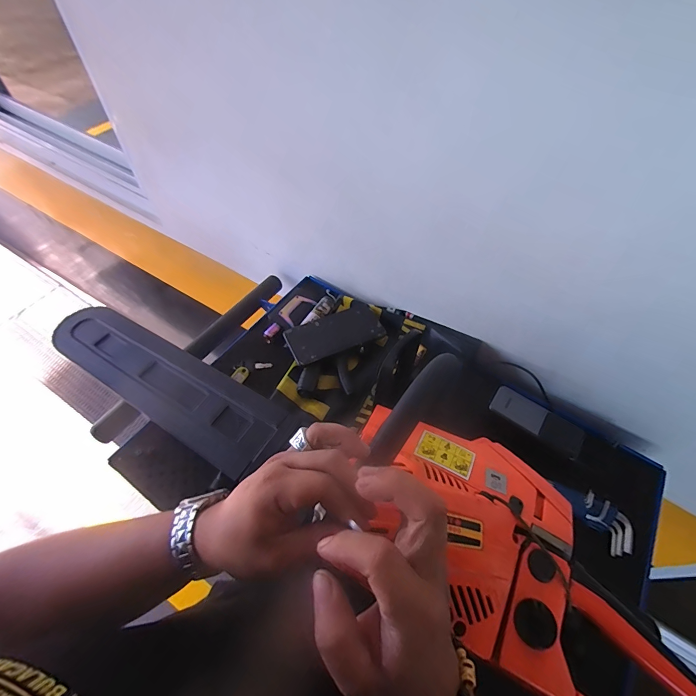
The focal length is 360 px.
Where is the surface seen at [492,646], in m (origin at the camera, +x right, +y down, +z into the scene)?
(0.117, 0.241, 0.294)

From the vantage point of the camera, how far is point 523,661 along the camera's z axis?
30.4 cm

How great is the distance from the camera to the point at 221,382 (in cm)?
57.2

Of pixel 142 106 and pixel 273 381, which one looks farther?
pixel 142 106

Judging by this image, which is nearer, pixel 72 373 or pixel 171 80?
pixel 171 80

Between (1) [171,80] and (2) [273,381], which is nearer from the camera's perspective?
(2) [273,381]

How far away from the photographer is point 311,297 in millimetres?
692

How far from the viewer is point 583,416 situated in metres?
0.557

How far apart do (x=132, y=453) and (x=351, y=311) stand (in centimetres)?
40.6

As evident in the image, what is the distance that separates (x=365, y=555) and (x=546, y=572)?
9.29 inches

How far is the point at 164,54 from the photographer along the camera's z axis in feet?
2.349

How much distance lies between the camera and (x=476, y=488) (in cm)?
35.9

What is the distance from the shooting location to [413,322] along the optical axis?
2.106 ft

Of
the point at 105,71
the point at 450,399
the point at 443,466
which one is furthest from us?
the point at 105,71

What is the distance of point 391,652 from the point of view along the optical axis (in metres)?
0.198

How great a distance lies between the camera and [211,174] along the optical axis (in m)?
1.022

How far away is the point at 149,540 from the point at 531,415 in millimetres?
493

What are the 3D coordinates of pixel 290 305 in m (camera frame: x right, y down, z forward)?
(-0.104, -0.077, 0.657)

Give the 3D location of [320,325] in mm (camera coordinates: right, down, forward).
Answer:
(-47, -38, 622)

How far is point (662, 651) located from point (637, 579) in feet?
0.397

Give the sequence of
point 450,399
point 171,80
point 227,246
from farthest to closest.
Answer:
1. point 227,246
2. point 171,80
3. point 450,399

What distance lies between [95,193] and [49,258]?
4.516 ft

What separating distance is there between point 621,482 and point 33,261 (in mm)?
2938
